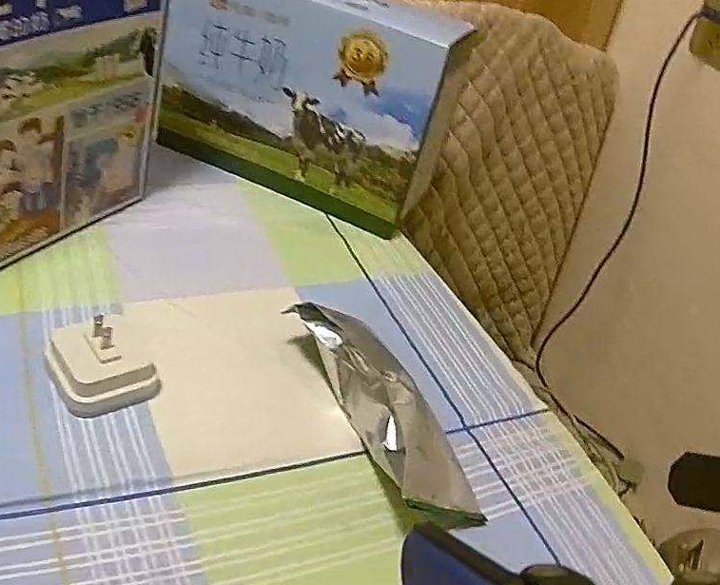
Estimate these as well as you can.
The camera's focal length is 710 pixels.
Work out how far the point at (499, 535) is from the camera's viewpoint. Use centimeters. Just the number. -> 44.3
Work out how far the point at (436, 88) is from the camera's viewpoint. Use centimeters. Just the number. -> 60.3
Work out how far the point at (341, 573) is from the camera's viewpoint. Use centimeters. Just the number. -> 38.8
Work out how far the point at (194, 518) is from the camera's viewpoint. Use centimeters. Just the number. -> 38.6
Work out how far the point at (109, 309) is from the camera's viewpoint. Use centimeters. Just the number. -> 50.6
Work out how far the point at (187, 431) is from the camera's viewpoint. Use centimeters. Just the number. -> 43.7
